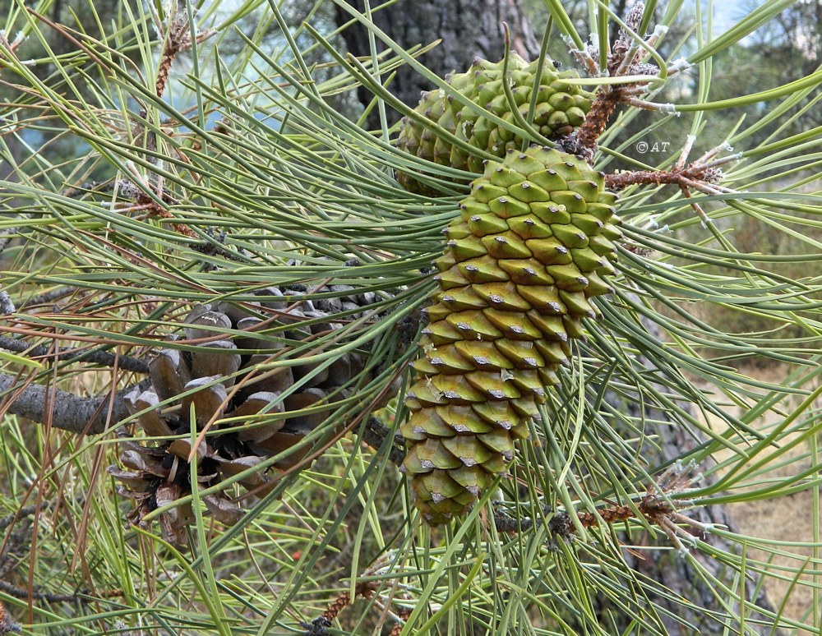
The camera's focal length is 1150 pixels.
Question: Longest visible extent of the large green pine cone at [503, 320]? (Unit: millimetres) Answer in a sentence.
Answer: In real life, the large green pine cone at [503, 320] is about 145 mm long.

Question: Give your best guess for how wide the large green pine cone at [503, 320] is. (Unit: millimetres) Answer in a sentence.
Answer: The breadth of the large green pine cone at [503, 320] is about 54 mm.

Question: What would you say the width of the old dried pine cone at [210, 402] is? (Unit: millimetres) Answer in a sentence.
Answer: The span of the old dried pine cone at [210, 402] from edge to edge is 73 mm.

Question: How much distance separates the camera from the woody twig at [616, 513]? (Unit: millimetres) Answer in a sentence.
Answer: Looking through the camera, the woody twig at [616, 513] is about 511 mm away.

